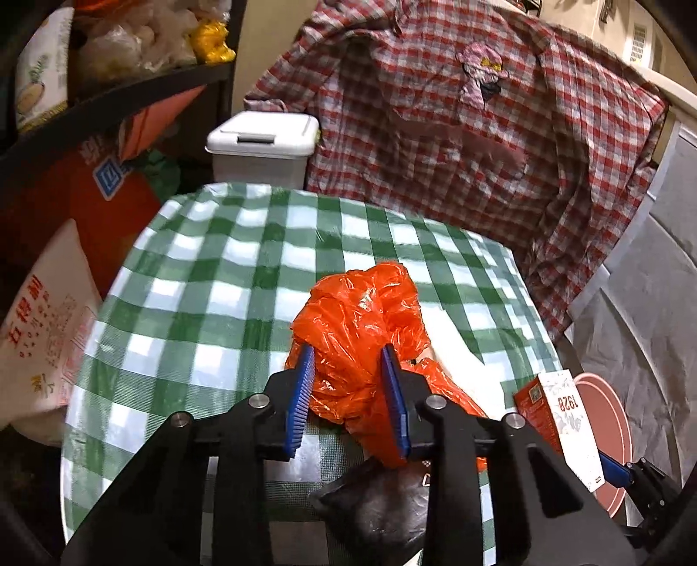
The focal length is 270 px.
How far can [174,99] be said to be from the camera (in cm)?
28.6

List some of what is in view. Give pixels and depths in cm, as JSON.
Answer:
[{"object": "green checked tablecloth", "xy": [227, 279], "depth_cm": 21.1}, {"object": "dark wrapper", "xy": [375, 510], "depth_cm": 11.3}, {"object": "orange plastic bag", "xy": [362, 322], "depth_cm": 12.1}]

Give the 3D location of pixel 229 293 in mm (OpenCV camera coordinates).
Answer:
(-97, 8, 202)

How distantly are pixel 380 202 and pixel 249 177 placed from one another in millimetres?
358

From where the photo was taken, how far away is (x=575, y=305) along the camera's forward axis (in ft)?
1.397

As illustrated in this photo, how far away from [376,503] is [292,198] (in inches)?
11.87

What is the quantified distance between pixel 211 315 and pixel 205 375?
5.0 centimetres

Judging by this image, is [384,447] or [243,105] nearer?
[384,447]

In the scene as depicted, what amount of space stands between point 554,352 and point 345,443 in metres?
0.262

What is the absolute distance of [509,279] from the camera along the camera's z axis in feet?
1.044

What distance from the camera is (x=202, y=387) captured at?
0.148 m

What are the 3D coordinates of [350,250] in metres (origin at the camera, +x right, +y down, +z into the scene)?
(0.002, -0.034, 0.273)

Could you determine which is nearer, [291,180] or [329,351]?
[329,351]

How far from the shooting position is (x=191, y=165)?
556 millimetres

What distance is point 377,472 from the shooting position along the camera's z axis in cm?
13.3

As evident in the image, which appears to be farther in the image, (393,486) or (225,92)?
(225,92)

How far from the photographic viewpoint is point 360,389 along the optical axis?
4.75 inches

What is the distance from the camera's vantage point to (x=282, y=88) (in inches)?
18.40
